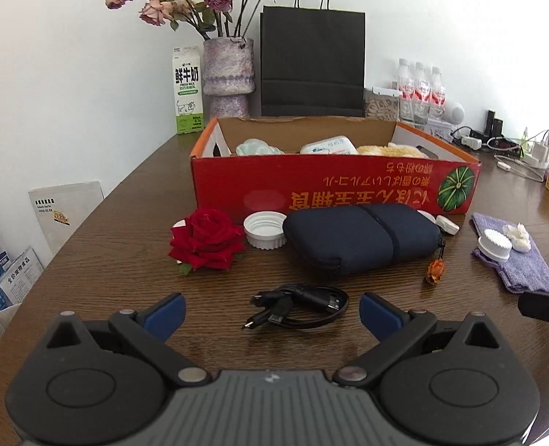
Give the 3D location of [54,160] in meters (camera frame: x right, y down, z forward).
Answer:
(-0.821, -0.237, 0.756)

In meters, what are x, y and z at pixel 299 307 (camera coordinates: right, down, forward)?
(0.017, 0.057, 0.178)

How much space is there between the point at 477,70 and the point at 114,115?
1217 mm

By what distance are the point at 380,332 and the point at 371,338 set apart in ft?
0.17

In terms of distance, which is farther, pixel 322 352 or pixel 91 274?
pixel 91 274

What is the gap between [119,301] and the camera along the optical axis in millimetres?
179

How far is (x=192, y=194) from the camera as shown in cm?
33.2

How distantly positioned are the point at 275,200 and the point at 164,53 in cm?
67.3

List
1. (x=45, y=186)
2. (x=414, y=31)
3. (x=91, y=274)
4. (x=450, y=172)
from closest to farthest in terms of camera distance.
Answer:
(x=91, y=274), (x=450, y=172), (x=414, y=31), (x=45, y=186)

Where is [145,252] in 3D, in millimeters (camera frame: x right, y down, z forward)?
(-119, 26, 232)

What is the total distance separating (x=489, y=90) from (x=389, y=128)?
0.68m

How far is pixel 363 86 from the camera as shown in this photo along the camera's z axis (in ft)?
1.96

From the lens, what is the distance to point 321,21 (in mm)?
527

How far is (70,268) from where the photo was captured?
0.675ft

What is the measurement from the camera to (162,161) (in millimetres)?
462

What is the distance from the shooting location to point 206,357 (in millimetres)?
144

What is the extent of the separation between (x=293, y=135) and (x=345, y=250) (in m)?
0.31

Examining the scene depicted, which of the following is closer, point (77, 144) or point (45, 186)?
point (77, 144)

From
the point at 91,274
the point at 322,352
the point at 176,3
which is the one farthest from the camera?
the point at 176,3

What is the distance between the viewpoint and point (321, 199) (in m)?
0.26

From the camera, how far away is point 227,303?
18.3 cm

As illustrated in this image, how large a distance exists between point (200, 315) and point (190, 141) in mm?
492

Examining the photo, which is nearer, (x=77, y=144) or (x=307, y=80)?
(x=307, y=80)
